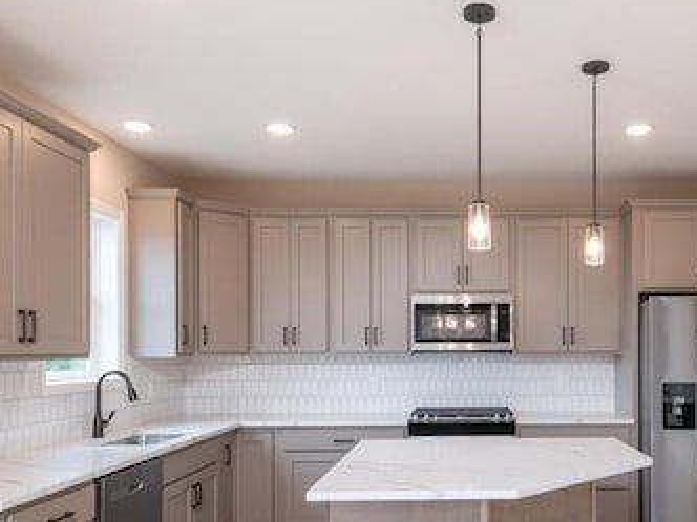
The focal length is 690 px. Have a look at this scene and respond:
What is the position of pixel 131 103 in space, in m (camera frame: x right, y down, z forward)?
(-1.10, -0.80, 3.99)

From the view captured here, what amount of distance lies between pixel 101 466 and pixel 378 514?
1.31 m

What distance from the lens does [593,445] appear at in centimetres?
319

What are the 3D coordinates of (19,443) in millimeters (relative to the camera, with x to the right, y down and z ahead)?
(-1547, 896, 3548)

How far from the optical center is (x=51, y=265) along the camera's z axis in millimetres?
3326

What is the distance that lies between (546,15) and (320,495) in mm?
1989

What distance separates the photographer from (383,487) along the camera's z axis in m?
2.36

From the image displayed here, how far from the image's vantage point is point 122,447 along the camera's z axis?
12.2 ft

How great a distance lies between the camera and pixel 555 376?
5.05 meters

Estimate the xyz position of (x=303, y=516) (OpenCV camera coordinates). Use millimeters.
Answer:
(-305, 1777, 4712)

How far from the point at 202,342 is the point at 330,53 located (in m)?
2.45

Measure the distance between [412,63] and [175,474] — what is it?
250cm

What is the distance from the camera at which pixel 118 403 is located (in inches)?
178

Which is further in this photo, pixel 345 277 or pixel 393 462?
pixel 345 277

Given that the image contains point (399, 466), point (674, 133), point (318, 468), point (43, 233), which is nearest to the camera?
point (399, 466)

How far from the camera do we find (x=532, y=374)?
507cm

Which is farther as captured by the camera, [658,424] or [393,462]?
[658,424]

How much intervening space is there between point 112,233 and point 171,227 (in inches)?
13.7

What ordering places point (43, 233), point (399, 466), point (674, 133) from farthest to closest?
point (674, 133) → point (43, 233) → point (399, 466)

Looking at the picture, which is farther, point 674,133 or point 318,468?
point 318,468

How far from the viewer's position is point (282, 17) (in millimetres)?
2895

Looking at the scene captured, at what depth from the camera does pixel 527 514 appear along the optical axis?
2.65 m

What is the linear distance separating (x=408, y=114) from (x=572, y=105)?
2.93 ft
